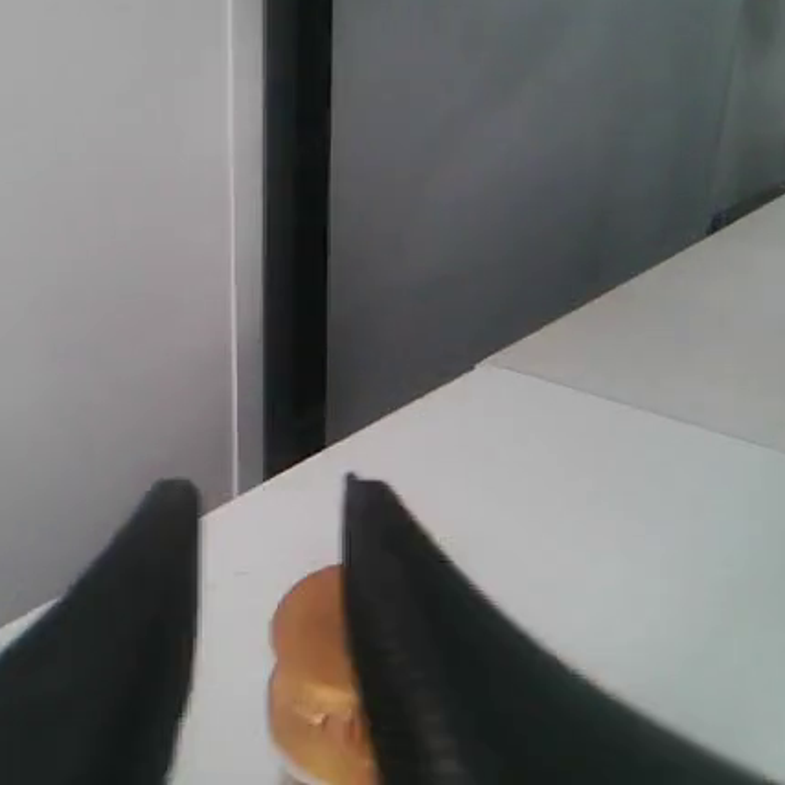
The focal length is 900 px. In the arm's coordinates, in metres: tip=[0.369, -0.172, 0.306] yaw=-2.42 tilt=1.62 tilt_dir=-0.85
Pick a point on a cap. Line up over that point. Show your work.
Cap: at (309, 684)
Where the gripper would land: below the picture
Gap right in the picture ≈ 0.006 m
Gap up in the picture ≈ 0.056 m
Picture right, in the arm's axes = (cos(yaw), sin(yaw)) = (cos(-2.42), sin(-2.42)) = (-0.751, -0.661)
Picture up, in the arm's axes = (-sin(yaw), cos(yaw)) = (0.661, -0.751)
Move = gap right × picture right + gap up × picture up = 0.006 × (-0.751, -0.661) + 0.056 × (0.661, -0.751) = (0.033, -0.046) m
Target = tip + move = (0.369, -0.172) + (0.033, -0.046) = (0.402, -0.218) m
Length of the move = √(0.033² + (-0.046)²) = 0.057 m
Lined up before the move (within 0.02 m)? 0.057 ≥ 0.02, so no
